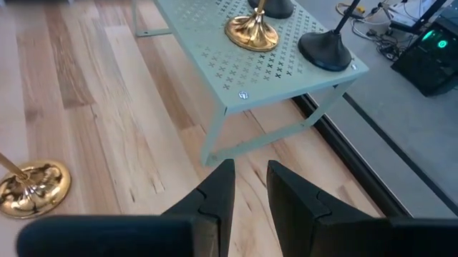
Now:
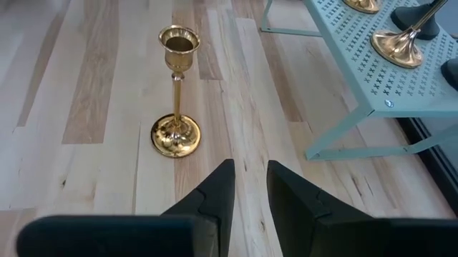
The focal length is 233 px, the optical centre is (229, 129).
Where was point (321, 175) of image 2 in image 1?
hidden
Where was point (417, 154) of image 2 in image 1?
[313, 126]
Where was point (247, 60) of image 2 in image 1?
[124, 72]
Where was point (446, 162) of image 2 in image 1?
[336, 127]
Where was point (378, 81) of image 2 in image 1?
[232, 72]
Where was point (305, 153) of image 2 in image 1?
[200, 160]
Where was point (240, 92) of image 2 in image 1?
[117, 112]
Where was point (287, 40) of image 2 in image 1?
[169, 40]
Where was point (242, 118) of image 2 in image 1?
[124, 141]
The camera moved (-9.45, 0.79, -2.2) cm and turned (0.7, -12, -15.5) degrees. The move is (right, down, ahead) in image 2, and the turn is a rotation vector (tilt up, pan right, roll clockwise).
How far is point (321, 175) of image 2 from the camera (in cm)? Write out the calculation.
Same point in image 1: hidden, so can't triangulate
Depth ≈ 33.0 cm
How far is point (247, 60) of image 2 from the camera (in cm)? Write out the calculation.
Same point in image 1: (124, 72)
Lens distortion: small
Corrected for the turn = (124, 72) rotated by (-0.7, 12, 15.5) degrees = (195, 60)
Shift in x = 195 - 247 = -52 px
Pixels from centre = 195 - 229 = -34 px
Depth = (focal length · move right - pixels from centre · move ahead) / shift = (233 · (-9.45) - (-34) · (-2.2)) / (-52) = (-2201.85 - 74.8) / (-52) = -2276.65 / (-52) = 43.8 cm
